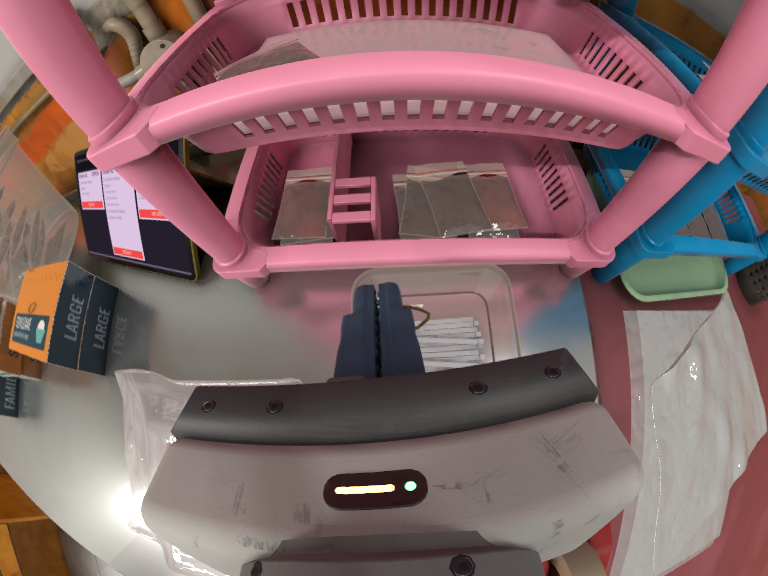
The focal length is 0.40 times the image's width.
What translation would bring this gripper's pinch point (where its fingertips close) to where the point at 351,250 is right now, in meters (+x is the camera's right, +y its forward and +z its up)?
(-0.022, 0.071, 0.036)

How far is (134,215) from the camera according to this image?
271 mm

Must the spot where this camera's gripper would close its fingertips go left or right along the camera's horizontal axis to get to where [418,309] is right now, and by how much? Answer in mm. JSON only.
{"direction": "right", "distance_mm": 22}

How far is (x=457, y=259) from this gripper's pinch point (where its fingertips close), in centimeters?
9.4

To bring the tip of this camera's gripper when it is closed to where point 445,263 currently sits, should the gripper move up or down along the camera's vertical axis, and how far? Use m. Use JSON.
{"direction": "up", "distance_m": 0.026}

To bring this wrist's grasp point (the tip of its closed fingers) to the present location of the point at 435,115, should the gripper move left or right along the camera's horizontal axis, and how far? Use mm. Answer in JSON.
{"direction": "right", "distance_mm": 32}

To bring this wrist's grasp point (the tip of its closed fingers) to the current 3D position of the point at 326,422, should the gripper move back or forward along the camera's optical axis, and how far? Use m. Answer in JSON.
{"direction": "back", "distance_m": 0.100}

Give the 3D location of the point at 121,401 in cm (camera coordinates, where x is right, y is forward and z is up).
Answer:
(-31.9, 25.4, -13.8)

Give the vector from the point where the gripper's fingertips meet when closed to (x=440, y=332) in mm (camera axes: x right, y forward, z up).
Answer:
(53, 100, -33)

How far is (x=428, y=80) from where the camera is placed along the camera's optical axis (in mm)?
90

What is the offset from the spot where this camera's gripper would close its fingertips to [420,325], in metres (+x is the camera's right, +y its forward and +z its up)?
(0.023, -0.001, -0.014)

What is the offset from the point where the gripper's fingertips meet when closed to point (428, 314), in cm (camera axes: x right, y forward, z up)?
(2.7, 0.1, -0.8)

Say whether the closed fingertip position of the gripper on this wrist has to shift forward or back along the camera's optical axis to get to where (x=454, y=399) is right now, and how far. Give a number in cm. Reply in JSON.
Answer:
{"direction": "back", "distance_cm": 9.8}

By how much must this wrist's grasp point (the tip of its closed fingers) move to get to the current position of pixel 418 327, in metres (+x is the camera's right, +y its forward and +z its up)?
(0.022, -0.001, -0.015)

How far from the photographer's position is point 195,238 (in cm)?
18.7

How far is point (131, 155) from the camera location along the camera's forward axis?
100mm

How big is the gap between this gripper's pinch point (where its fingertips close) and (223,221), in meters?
0.135

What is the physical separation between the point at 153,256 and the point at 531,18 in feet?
1.584
